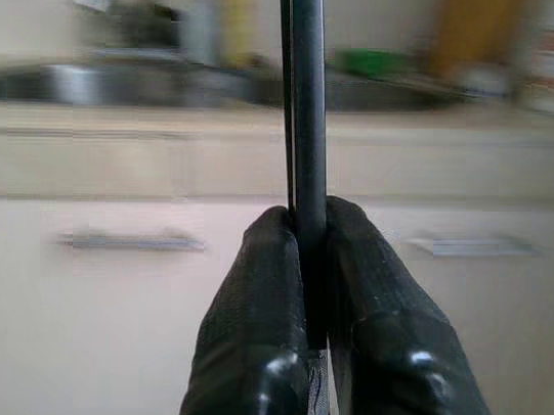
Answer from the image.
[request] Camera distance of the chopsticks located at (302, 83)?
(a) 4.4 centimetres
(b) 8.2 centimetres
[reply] (b) 8.2 centimetres
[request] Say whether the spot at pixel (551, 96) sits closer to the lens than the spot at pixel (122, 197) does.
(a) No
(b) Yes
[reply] (a) No
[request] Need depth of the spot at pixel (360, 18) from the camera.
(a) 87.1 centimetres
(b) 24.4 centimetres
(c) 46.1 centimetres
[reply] (a) 87.1 centimetres
